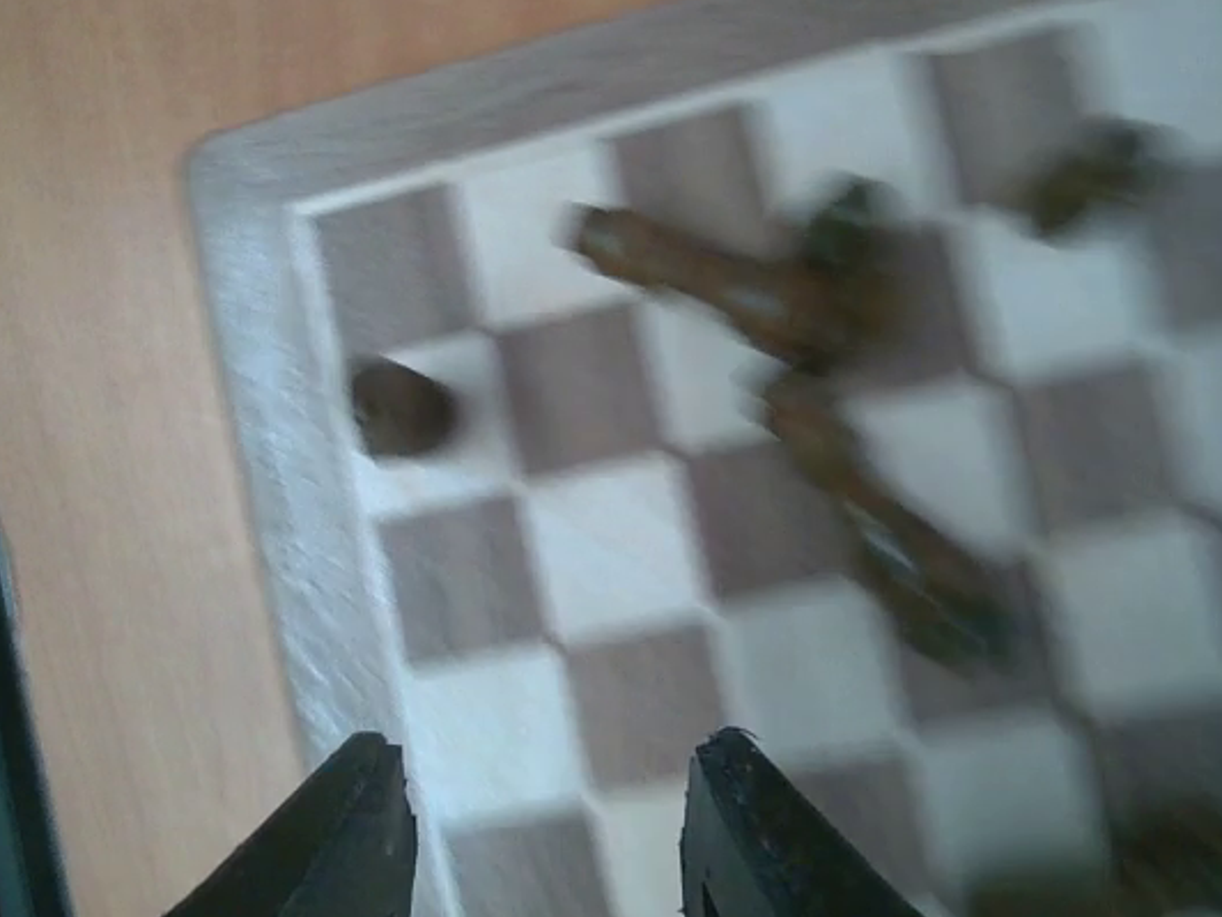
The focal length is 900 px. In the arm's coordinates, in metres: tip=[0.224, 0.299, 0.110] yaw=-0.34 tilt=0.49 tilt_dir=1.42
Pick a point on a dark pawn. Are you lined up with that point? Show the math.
Dark pawn: pixel (405, 412)
Going straight down, the gripper lands at: (588, 648)
Error right in the picture ≈ -0.027 m
Error up in the picture ≈ 0.043 m
Picture right, in the arm's axes = (cos(yaw), sin(yaw)) = (cos(-0.34), sin(-0.34)) = (0.943, -0.333)
Picture up, in the arm's axes = (-sin(yaw), cos(yaw)) = (0.333, 0.943)
Move = error right · picture right + error up · picture up = -0.027 · (0.943, -0.333) + 0.043 · (0.333, 0.943) = (-0.011, 0.050) m
New position = tip + move = (0.224, 0.299) + (-0.011, 0.050) = (0.213, 0.349) m
Distance to move = √((-0.011)² + 0.050²) = 0.051 m
Lined up (within 0.02 m)? 0.051 ≥ 0.02, so no
